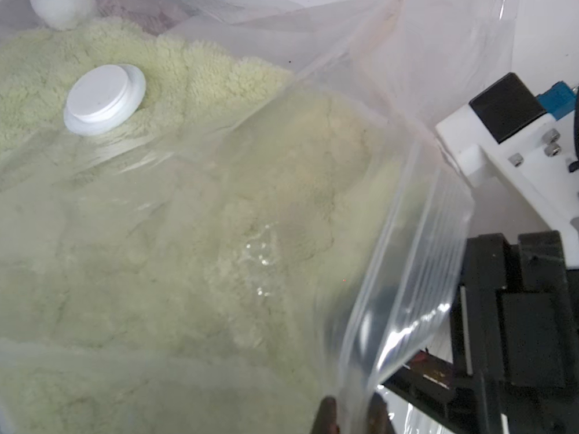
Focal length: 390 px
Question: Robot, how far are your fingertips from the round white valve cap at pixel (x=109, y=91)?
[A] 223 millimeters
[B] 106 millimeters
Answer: A

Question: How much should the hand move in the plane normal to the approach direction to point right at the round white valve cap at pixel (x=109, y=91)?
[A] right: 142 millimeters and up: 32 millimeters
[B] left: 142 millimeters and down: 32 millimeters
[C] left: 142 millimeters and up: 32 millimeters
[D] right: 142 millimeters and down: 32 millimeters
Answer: C

